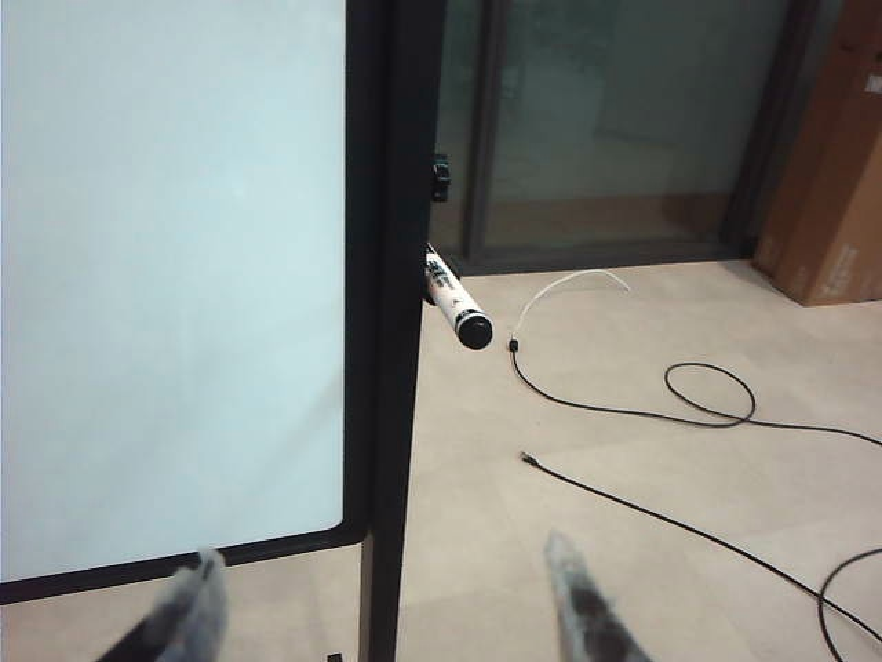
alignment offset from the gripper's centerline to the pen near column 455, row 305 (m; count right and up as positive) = 0.01, -0.05
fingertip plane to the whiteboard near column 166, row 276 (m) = 0.18
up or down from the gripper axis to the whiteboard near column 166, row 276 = down
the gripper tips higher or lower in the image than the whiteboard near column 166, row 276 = lower
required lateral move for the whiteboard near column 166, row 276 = left
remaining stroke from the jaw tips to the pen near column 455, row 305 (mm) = 170
